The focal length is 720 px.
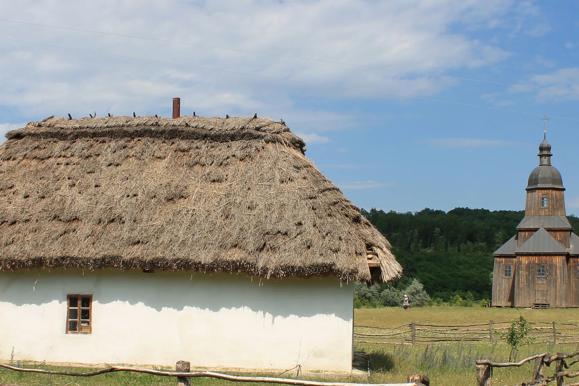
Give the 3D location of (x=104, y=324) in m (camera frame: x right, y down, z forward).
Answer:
(-3.67, 2.61, 14.11)

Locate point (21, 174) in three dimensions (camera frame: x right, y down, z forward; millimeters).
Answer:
(-6088, -414, 16193)

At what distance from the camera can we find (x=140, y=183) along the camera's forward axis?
15.5m

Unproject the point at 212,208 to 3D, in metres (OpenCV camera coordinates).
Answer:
(-1.56, 0.33, 14.60)

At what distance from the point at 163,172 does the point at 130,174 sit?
2.41ft

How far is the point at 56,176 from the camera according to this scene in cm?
1602

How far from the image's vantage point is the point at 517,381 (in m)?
13.3

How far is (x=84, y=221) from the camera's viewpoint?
47.7 ft

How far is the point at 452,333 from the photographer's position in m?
26.0

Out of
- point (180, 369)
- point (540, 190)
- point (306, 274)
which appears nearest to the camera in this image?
point (180, 369)

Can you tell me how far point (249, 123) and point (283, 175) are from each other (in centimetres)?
208

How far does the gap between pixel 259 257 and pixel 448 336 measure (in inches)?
542

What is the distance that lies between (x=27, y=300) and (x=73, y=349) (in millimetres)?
1406

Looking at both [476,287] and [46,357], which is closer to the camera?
[46,357]

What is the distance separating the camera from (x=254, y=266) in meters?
13.3

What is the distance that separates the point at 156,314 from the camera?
14031 mm

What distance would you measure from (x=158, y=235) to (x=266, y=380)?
7.37m

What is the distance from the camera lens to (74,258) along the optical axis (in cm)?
1385

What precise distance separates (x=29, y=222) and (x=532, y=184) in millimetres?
42534

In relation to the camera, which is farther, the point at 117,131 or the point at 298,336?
the point at 117,131

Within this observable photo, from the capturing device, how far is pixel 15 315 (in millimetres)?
14354

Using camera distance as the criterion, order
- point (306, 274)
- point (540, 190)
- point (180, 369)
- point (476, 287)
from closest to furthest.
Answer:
point (180, 369)
point (306, 274)
point (540, 190)
point (476, 287)
